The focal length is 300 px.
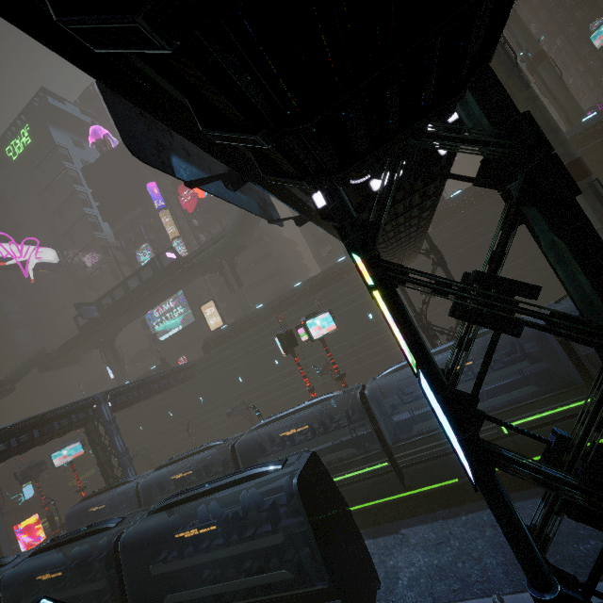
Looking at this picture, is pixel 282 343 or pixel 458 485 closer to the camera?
pixel 458 485

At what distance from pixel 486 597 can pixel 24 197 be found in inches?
3958

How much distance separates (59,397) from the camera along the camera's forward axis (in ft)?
232

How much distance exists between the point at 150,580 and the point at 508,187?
1661 cm

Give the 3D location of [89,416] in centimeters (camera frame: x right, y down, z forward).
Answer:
(-1809, 983, 2567)

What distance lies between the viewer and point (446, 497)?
45.6ft

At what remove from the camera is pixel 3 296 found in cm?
7500

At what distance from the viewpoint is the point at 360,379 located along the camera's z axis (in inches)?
1268

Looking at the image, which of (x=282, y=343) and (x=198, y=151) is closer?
(x=198, y=151)

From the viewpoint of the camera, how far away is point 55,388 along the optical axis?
71125 mm

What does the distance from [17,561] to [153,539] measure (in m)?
12.9

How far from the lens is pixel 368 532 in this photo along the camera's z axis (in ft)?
46.3

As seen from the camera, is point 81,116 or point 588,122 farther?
point 81,116

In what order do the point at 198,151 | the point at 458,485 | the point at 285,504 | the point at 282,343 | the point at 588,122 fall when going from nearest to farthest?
1. the point at 198,151
2. the point at 285,504
3. the point at 458,485
4. the point at 282,343
5. the point at 588,122

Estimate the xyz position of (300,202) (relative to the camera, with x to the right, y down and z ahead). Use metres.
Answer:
(-0.04, -3.03, 9.20)

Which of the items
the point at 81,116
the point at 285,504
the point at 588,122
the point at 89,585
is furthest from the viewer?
the point at 81,116

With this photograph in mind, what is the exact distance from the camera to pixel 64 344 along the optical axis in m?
48.2

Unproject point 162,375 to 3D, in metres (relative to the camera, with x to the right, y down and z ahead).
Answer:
(-15.53, 8.26, 33.69)

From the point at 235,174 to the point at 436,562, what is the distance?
14.6m

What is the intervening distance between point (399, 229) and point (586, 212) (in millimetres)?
12427

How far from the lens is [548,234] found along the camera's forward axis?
4.65 metres

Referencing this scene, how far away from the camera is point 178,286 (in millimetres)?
44188

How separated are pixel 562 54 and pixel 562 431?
73.9 metres
